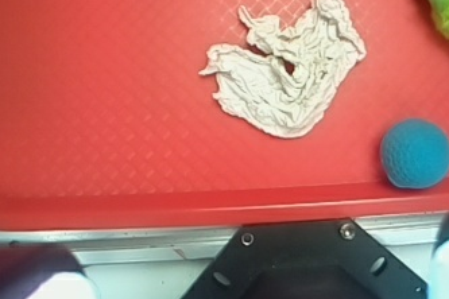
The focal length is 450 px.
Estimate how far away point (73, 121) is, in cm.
28.4
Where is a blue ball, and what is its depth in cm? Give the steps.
Location: (415, 147)
Opposite edges: (416, 119), (416, 187)
Apparent size = 187 − 119 = 68 px
True size ≈ 4.0 cm
Depth = focal length × true size ÷ apparent size = 450 × 4.0 ÷ 68 = 26.5 cm
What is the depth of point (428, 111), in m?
0.291
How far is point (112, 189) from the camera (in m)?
0.282
